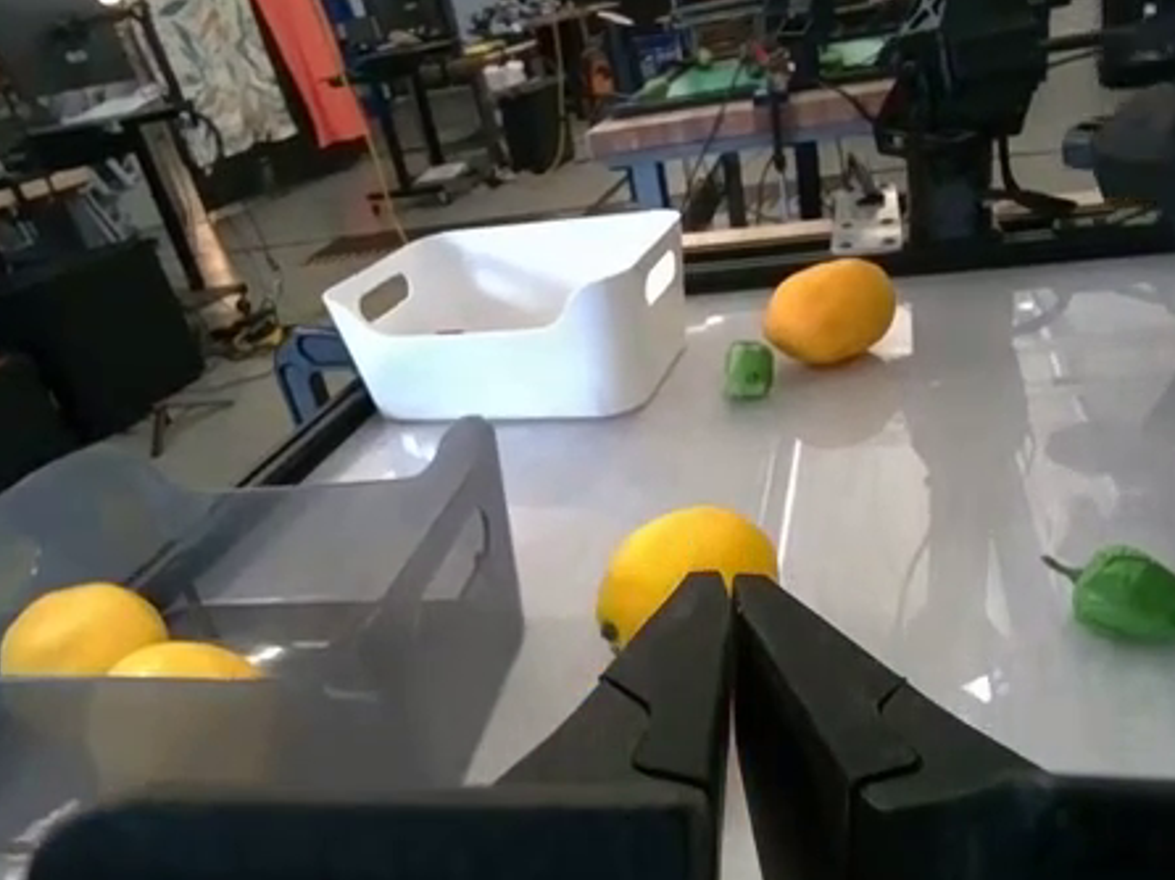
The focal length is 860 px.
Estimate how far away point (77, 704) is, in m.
0.219
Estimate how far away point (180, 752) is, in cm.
22.2
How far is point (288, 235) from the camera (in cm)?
457.7
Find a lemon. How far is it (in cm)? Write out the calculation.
Location: (699, 538)
Endpoints: (600, 600), (758, 529)
Span in the image = √((758 - 600)² + (600 - 529)²) = 173 px
True span ≈ 5.8 cm
Distance = focal length · true span / span in the image = 860 · 5.8 / 173 = 28.8 cm
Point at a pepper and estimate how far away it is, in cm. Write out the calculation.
Location: (1134, 596)
Endpoints: (1118, 635), (1125, 548)
Span in the image = √((1125 - 1118)² + (635 - 548)²) = 87 px
True span ≈ 2.7 cm
Distance = focal length · true span / span in the image = 860 · 2.7 / 87 = 26.7 cm
